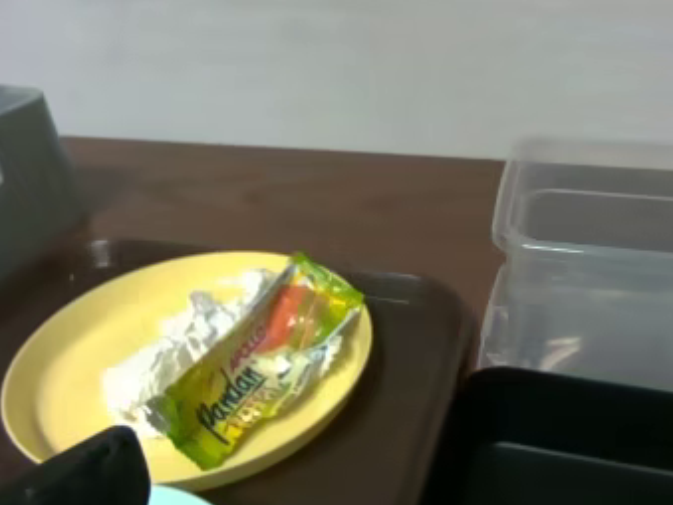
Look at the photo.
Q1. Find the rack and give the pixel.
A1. not visible

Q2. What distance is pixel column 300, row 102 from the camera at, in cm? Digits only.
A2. 63.4

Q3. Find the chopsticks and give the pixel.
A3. can't see any chopsticks

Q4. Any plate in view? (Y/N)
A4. Y

